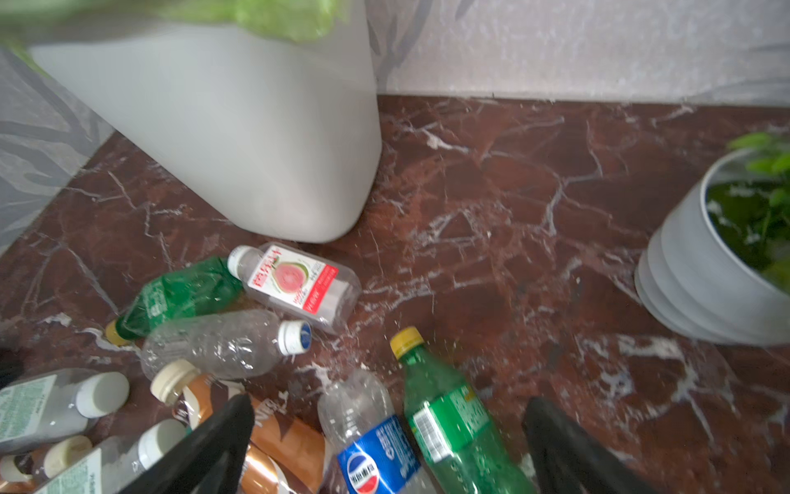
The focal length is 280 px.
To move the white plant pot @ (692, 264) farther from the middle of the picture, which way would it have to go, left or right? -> right
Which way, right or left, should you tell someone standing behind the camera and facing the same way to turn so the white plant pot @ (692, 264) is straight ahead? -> right
